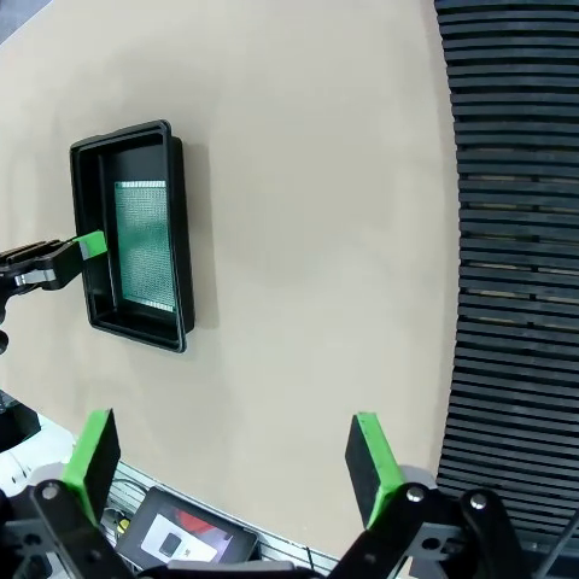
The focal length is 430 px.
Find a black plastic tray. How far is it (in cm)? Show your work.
Position in the image: (128, 169)
Edges: (124, 129), (140, 341)
Apparent size = √((140 − 124)² + (341 − 129)²) = 213 px
Physical size ≈ 19.0 cm
Distance from the camera = focal length × physical size / apparent size = 430 × 19.0 / 213 = 38.4 cm
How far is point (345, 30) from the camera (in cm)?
23.4
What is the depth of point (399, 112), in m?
0.232
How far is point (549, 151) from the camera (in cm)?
16.9
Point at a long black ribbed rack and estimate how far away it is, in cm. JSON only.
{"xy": [528, 434], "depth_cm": 20.6}
